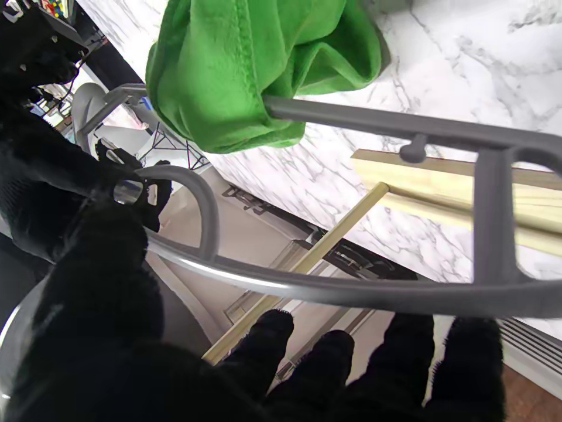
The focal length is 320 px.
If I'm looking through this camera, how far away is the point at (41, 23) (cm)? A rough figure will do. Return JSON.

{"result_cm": 20}

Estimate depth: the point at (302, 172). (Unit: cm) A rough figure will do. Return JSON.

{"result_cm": 54}

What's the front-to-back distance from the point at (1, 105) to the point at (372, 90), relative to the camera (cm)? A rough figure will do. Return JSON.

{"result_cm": 8}

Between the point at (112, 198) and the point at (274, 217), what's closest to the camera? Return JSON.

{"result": "point at (112, 198)"}

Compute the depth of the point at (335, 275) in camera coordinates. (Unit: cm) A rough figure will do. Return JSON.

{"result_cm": 64}

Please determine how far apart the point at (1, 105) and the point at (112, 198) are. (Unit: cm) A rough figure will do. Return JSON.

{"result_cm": 11}

